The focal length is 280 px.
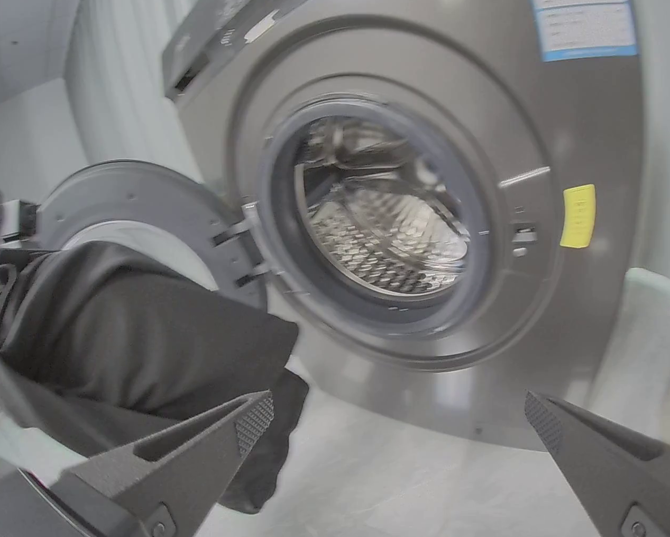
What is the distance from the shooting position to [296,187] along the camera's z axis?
0.45 metres

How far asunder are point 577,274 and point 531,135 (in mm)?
133

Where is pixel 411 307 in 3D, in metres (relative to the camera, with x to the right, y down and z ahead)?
(0.117, 0.062, 0.413)

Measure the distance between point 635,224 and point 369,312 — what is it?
36.6 centimetres

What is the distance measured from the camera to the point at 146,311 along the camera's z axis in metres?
0.17

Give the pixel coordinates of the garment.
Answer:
[128, 338]

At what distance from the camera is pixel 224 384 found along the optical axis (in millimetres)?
227

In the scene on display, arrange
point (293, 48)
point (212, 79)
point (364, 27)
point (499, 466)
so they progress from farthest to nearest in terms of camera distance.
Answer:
point (499, 466), point (212, 79), point (293, 48), point (364, 27)

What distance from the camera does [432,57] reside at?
17.2cm

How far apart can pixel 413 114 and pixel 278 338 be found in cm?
24.8

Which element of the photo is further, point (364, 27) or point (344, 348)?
point (344, 348)

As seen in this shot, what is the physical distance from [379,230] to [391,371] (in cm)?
35.9

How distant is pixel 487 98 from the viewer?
6.50 inches

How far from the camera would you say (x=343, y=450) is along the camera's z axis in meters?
0.57

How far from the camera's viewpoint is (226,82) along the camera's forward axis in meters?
0.31

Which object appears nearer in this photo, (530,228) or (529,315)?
(530,228)

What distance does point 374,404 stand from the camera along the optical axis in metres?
0.57

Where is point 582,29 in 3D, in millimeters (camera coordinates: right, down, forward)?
(152, -159, 92)
